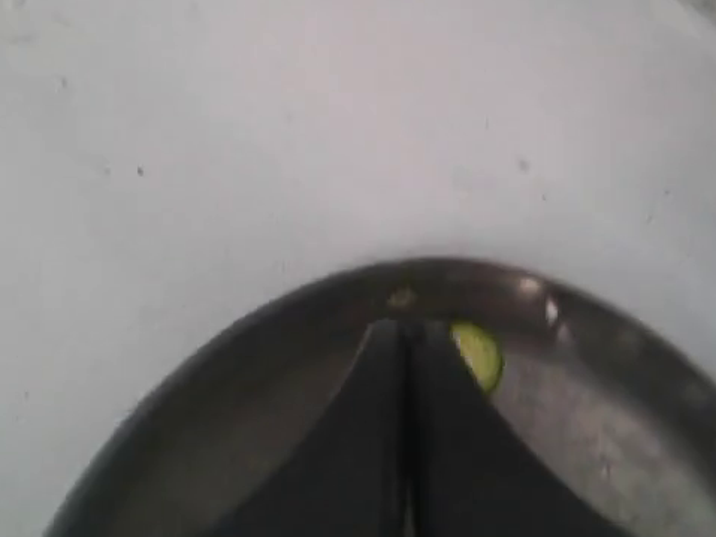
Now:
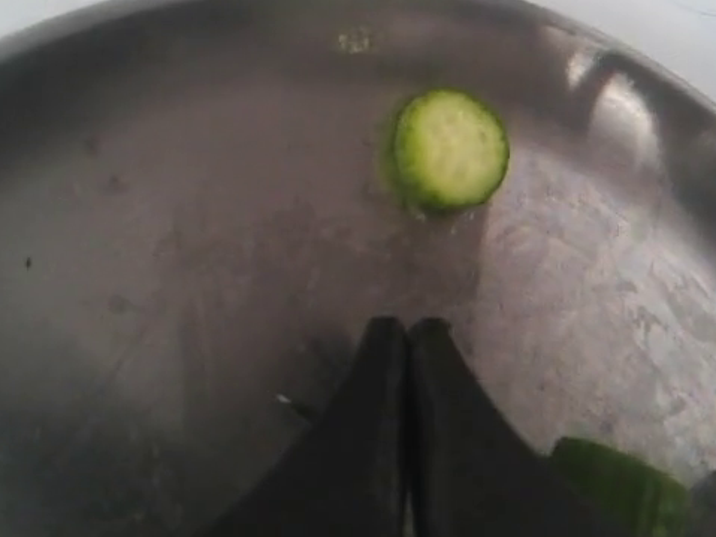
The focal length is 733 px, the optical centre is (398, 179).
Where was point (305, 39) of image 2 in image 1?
[365, 299]
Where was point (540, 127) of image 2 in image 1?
[512, 342]
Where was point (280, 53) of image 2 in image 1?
[351, 308]
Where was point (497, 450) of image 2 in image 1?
on the gripper
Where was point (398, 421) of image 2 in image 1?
on the gripper
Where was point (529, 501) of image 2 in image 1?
on the gripper
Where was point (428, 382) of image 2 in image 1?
on the gripper
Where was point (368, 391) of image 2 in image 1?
on the gripper
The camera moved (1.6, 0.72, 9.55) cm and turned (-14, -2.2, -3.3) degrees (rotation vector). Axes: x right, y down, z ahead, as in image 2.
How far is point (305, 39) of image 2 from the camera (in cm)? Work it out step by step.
In image 1: (365, 299)
Lens distortion: small
Without the rotation = (365, 299) rotated by (14, 2.2, 3.3) degrees = (392, 117)
Parallax in x = 392 - 305 = 87 px
Pixels from centre = 392 - 398 = -6 px
Depth = (focal length · move right - pixels from centre · move ahead) / parallax = (733 · 1.6 - (-6) · 9.55) / 87 = (1172.8 - (-57.3)) / 87 = 1230.1 / 87 = 14.1 cm
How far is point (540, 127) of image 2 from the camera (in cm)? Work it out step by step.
In image 1: (512, 342)
Lens distortion: small
Without the rotation = (512, 342) rotated by (14, 2.2, 3.3) degrees = (534, 168)
Parallax in y = 168 - 127 = 41 px
Pixels from centre = 168 - 179 = -11 px
Depth = (focal length · move down - pixels from centre · move ahead) / parallax = (733 · 0.72 - (-11) · 9.55) / 41 = (527.76 - (-105.05)) / 41 = 632.81 / 41 = 15.4 cm
